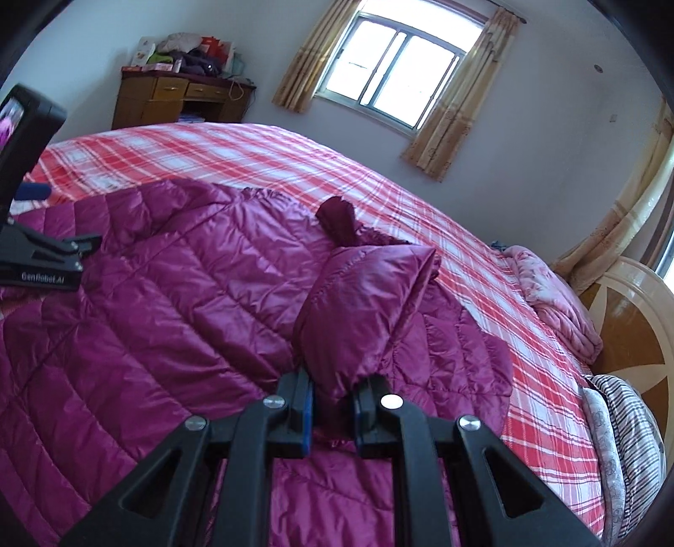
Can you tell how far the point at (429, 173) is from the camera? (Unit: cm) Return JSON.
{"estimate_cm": 167.4}

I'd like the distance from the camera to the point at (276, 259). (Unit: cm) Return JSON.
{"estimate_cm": 23.7}

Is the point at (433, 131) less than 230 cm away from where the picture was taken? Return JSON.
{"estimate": true}

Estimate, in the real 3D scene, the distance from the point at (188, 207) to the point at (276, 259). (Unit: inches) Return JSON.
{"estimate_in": 4.5}

